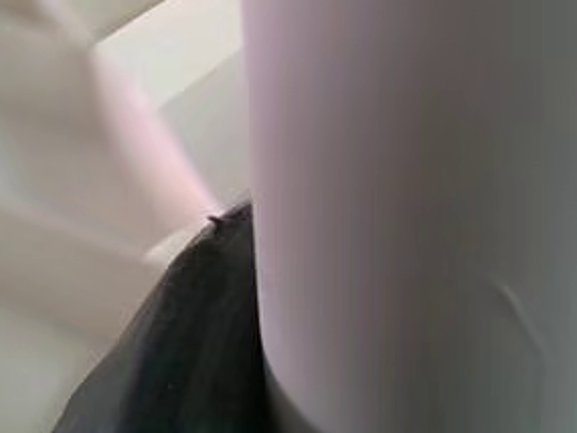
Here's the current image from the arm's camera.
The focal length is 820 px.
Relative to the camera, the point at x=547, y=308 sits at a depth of 0.052 m.
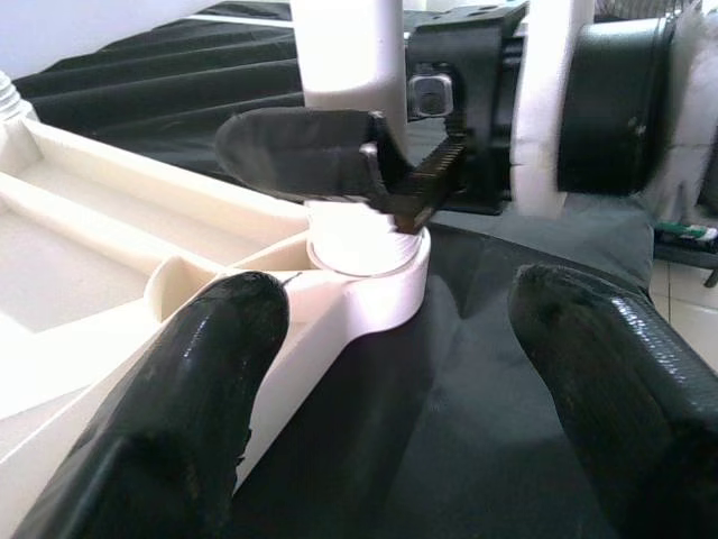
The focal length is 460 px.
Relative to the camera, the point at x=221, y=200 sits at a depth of 0.235 m.
